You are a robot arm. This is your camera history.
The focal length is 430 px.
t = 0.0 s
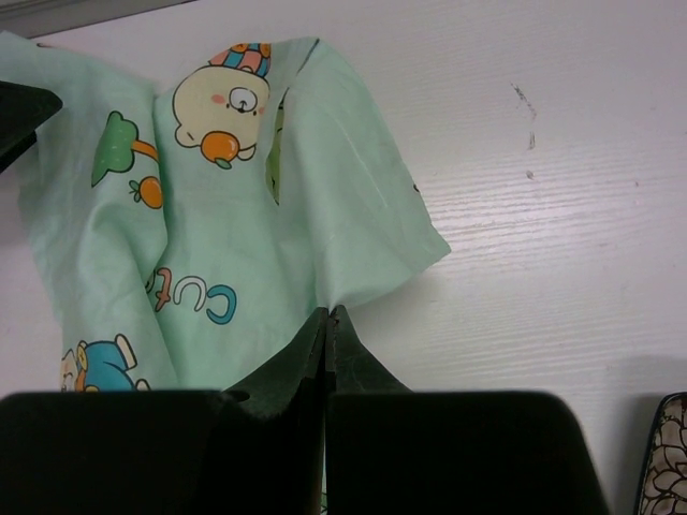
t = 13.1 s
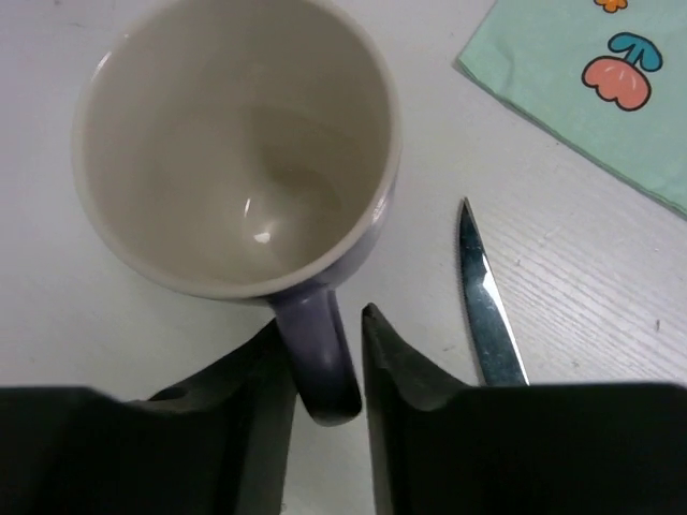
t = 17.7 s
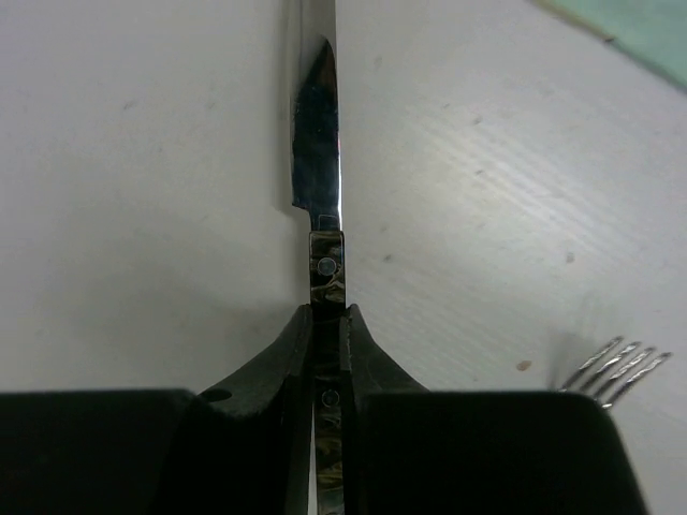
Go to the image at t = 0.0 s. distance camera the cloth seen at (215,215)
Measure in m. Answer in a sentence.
The cloth seen at (215,215) is at a depth of 0.282 meters.

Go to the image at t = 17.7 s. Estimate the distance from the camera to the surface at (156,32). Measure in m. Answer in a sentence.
Along the camera's viewing axis, the surface at (156,32) is 0.152 meters out.

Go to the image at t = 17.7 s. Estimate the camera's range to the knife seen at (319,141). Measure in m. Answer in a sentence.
The depth of the knife seen at (319,141) is 0.141 meters.

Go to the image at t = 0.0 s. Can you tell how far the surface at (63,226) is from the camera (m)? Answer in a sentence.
From where the picture was taken, the surface at (63,226) is about 0.293 meters away.

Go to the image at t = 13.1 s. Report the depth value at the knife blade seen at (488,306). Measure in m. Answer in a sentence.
The knife blade seen at (488,306) sits 0.190 meters from the camera.

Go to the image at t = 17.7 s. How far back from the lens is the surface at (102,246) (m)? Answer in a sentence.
Seen from the camera, the surface at (102,246) lies at a depth of 0.156 meters.

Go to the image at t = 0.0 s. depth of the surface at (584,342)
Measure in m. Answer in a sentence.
The surface at (584,342) lies at roughly 0.246 meters from the camera.

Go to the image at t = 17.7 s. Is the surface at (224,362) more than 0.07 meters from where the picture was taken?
yes

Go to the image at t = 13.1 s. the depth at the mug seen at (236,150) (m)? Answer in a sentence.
From the lens, the mug seen at (236,150) is about 0.142 meters away.

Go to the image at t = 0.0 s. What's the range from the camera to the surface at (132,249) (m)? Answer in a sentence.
Looking through the camera, the surface at (132,249) is about 0.266 meters away.

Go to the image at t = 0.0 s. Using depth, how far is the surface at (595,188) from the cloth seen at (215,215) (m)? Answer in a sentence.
A string stretched from the surface at (595,188) to the cloth seen at (215,215) would measure 0.240 meters.

